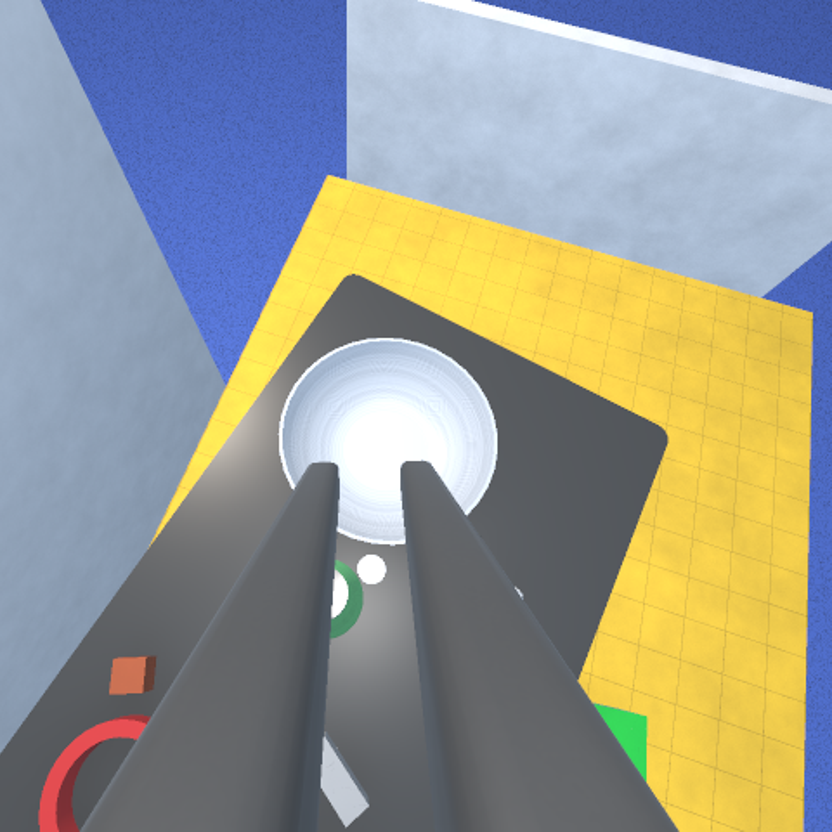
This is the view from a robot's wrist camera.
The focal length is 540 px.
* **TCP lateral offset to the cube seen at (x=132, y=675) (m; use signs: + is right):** -0.18
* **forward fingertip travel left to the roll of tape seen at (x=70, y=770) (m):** 0.16
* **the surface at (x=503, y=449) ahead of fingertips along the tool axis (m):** 0.36
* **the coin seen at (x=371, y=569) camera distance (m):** 0.47
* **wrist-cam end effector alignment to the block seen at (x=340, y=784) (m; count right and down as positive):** [-0.02, +0.34]
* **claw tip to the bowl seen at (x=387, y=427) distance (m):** 0.41
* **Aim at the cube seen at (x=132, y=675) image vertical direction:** down
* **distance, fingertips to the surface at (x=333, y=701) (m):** 0.39
